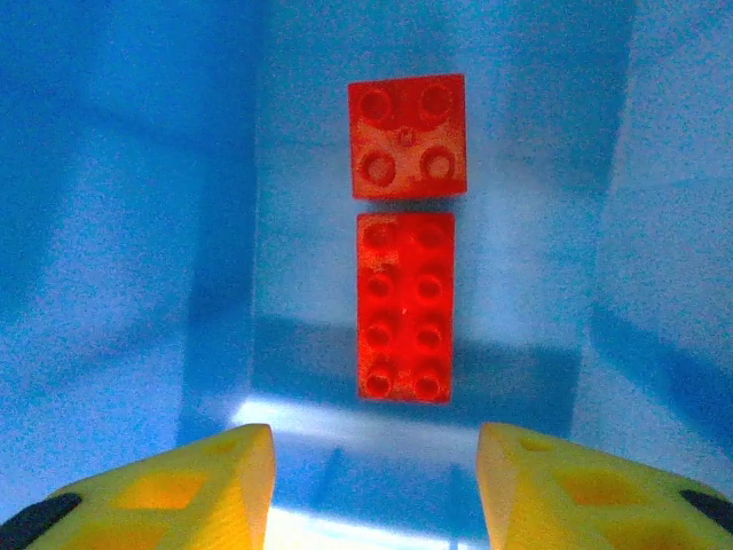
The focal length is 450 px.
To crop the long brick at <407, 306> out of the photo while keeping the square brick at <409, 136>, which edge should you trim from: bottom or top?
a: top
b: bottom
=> b
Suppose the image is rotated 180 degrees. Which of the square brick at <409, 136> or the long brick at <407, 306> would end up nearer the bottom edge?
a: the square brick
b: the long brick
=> a
